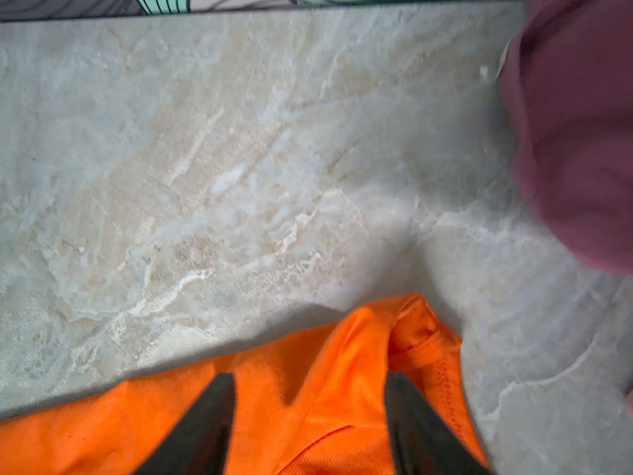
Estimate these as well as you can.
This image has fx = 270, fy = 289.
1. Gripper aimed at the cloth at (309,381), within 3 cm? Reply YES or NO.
NO.
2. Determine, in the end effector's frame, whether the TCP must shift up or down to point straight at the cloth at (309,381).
Move down.
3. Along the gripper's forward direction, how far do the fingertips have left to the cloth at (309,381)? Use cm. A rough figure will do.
4 cm or so.
